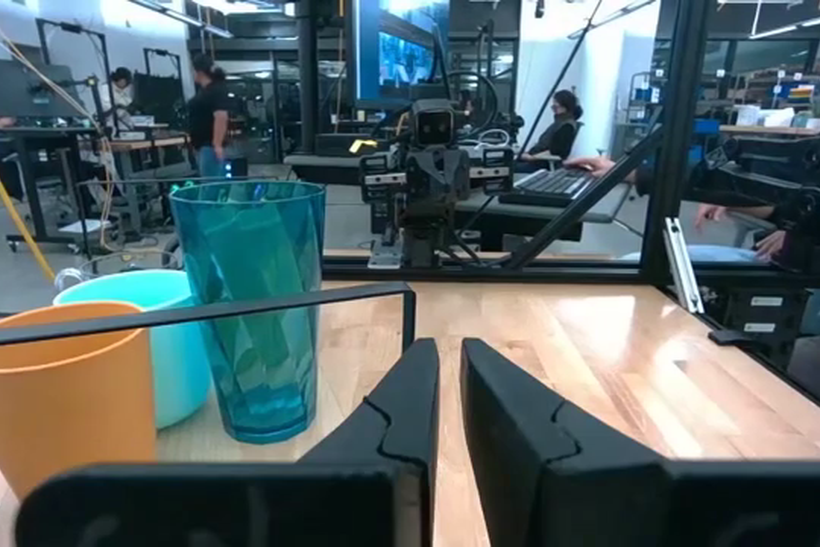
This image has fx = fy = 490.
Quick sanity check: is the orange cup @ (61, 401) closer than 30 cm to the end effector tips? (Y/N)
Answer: Y.
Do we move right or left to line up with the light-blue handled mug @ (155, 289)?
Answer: Left.
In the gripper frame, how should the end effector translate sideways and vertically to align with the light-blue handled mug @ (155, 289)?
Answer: 0.192 m to the left and 0.074 m down.
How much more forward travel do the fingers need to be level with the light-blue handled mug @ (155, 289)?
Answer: About 0.234 m.
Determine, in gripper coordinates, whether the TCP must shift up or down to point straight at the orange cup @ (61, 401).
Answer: Down.
